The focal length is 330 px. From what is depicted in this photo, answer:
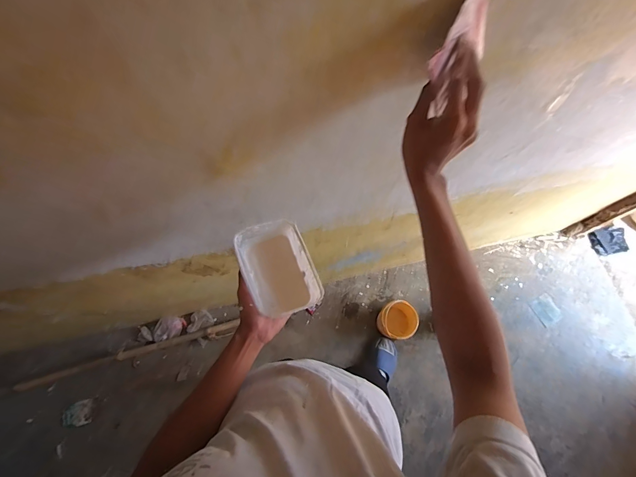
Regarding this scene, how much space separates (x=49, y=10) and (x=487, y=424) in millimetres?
561

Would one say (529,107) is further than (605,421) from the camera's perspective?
No

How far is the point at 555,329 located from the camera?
62.18 inches

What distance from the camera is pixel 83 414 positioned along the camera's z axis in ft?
4.61

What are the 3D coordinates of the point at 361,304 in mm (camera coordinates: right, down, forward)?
(209, 323, 1614)

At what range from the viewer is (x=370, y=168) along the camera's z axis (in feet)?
2.29

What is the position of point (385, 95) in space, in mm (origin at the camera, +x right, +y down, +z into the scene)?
(98, -210, 484)

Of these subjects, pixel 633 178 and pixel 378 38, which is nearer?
pixel 378 38

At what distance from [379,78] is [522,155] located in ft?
1.72

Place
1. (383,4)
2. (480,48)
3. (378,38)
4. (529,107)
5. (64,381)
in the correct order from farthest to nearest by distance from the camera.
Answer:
(64,381), (529,107), (480,48), (378,38), (383,4)

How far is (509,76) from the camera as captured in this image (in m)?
0.50

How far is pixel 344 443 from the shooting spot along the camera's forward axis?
34.5cm

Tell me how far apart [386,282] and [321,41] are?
1.39 m

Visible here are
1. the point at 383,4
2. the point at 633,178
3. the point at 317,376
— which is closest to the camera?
the point at 383,4

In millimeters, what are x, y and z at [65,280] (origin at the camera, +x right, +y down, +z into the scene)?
(-630, 104, 823)

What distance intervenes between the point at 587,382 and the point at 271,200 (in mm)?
1699

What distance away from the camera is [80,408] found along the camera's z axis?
140.1 cm

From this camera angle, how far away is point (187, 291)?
1.18 meters

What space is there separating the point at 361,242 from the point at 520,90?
2.254ft

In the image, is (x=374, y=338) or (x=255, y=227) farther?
(x=374, y=338)

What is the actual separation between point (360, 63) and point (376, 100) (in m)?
0.08

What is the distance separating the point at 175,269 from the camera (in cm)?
96.8

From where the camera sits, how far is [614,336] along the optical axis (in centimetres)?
157.8
